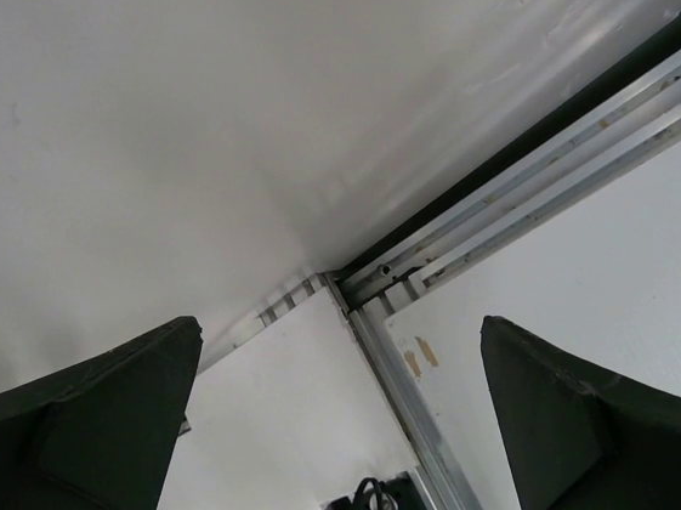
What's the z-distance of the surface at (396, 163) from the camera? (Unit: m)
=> I'd estimate 0.354 m.
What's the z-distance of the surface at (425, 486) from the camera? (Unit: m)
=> I'd estimate 0.425 m.
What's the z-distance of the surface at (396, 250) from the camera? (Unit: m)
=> I'd estimate 0.478 m.
